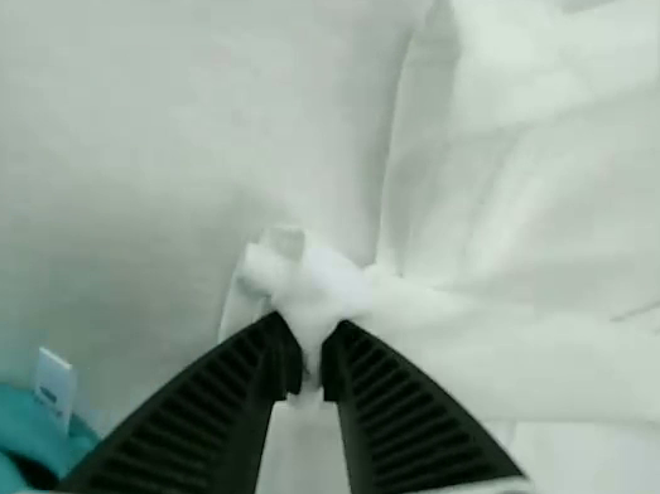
[INFO] the spot at pixel (213, 449) or the spot at pixel (534, 208) in front: the spot at pixel (213, 449)
[INFO] camera range to the spot at pixel (360, 119): 4.2 in
[INFO] camera depth of the spot at pixel (215, 458): 3.5 in
[INFO] estimated depth of the spot at pixel (165, 463): 3.4 in
[INFO] how much farther the spot at pixel (250, 314) is than the spot at pixel (82, 95): 0.8 in
[INFO] the spot at pixel (534, 208) to the spot at pixel (213, 449) straight line: 2.9 in
